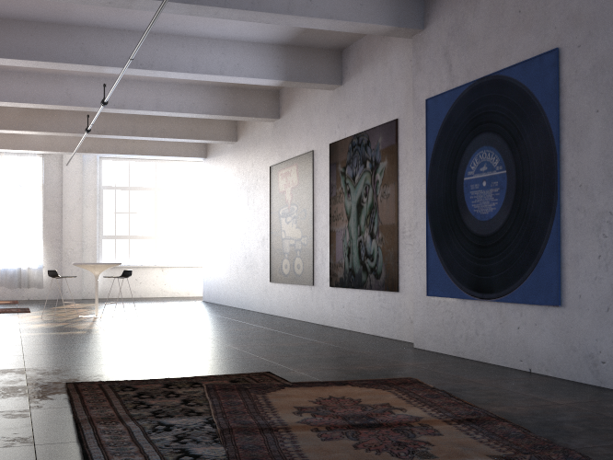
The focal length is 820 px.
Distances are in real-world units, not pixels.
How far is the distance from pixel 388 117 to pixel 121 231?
43.9 ft

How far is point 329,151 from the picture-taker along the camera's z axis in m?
12.1

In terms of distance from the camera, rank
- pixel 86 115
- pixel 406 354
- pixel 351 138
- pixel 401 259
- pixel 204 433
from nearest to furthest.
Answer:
pixel 204 433 → pixel 406 354 → pixel 401 259 → pixel 351 138 → pixel 86 115

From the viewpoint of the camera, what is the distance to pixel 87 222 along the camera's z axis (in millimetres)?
21468

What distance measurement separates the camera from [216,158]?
1882cm

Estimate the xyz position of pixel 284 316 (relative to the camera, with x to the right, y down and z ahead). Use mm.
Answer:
(-369, 1481, 13995)

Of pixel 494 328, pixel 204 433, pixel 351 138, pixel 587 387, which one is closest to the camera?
pixel 204 433

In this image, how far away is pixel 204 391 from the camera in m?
5.82

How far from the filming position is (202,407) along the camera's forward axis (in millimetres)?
5238

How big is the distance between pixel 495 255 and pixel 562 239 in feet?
3.19

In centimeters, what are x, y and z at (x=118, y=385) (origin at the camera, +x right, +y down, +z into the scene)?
(-142, 118, 617)

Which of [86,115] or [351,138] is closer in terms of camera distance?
[351,138]

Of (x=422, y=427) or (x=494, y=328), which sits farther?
(x=494, y=328)

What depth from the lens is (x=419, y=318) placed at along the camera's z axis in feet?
29.1

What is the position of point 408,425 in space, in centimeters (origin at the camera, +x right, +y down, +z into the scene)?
(57, 110, 455)

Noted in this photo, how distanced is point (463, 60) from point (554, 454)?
511 cm

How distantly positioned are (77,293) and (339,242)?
11.5 m

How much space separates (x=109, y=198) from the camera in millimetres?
21971

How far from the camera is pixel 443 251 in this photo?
8379 millimetres

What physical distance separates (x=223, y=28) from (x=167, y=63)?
0.90m

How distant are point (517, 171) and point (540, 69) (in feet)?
2.94

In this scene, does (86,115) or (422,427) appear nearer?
(422,427)

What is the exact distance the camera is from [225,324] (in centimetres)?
1246
